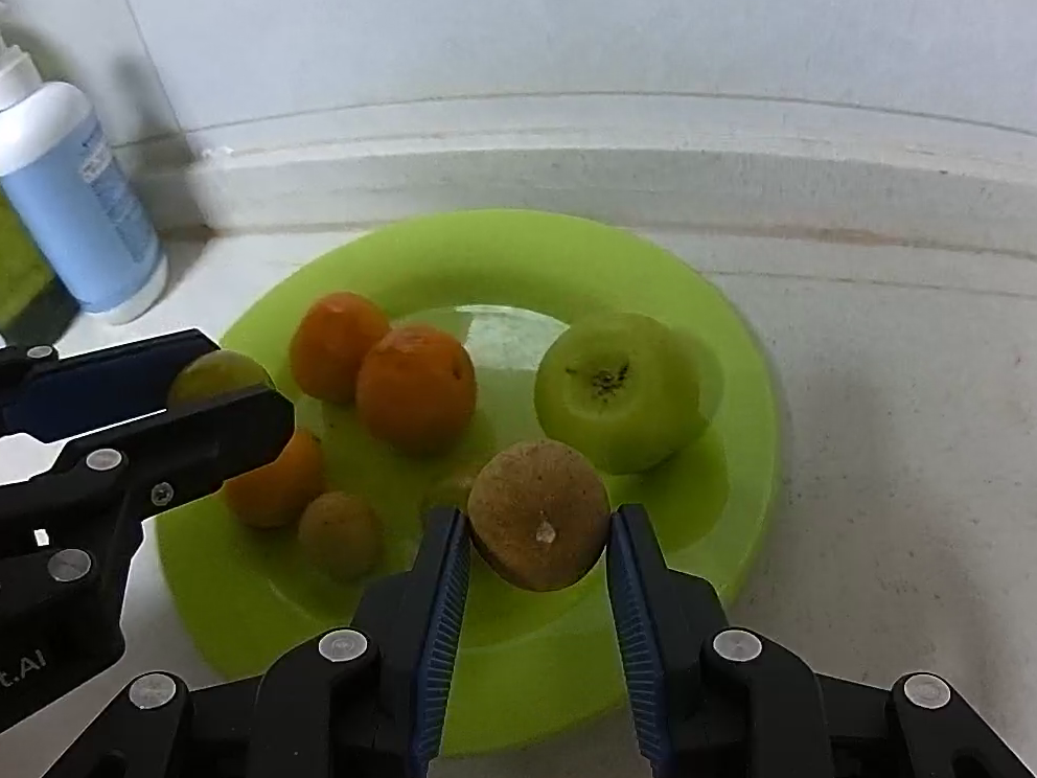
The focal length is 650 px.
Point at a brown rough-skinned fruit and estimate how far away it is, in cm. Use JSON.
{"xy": [536, 510], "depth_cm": 11.1}
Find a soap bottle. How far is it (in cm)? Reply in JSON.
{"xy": [54, 166], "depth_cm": 22.8}
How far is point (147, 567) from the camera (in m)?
0.205
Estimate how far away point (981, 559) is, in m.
0.171
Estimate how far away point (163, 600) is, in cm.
19.6
